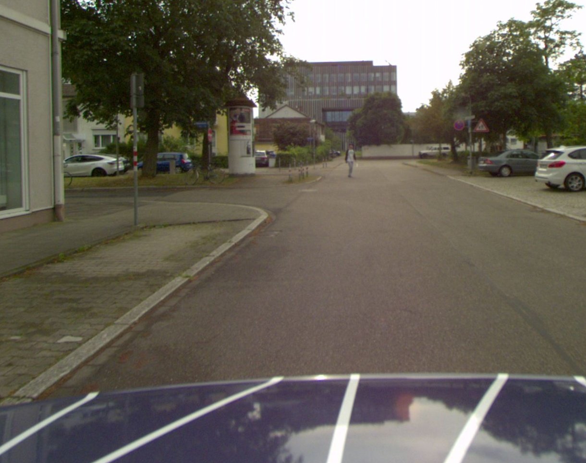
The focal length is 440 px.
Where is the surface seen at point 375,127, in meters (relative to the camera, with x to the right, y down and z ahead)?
(12.81, -15.62, 63.97)

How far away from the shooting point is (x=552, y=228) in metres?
8.63

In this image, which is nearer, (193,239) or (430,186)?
(193,239)

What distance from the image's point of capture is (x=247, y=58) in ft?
73.6

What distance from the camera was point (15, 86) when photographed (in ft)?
28.1

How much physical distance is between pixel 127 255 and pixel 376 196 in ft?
29.5

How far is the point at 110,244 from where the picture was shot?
8296 millimetres

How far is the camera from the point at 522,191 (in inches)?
598

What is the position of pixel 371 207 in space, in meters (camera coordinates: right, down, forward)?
(2.25, -0.67, 12.04)

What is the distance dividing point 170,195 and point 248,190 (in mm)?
3100

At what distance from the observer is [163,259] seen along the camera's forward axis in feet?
23.7

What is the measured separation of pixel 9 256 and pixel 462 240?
728 cm

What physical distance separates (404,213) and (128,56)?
14.7m

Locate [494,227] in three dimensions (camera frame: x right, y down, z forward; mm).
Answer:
(4299, -64, 8826)

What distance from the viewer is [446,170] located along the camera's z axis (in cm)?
2754

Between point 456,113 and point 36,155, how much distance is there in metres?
21.9

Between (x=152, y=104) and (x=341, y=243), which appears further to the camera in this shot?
(x=152, y=104)

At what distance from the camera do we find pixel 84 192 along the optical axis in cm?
2000

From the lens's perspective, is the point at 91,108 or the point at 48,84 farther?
the point at 91,108

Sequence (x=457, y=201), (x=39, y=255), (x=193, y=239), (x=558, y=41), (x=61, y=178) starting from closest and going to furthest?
(x=39, y=255)
(x=193, y=239)
(x=61, y=178)
(x=457, y=201)
(x=558, y=41)

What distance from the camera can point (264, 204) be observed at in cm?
1387

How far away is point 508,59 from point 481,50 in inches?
64.8

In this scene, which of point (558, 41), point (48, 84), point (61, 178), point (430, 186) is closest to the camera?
point (48, 84)
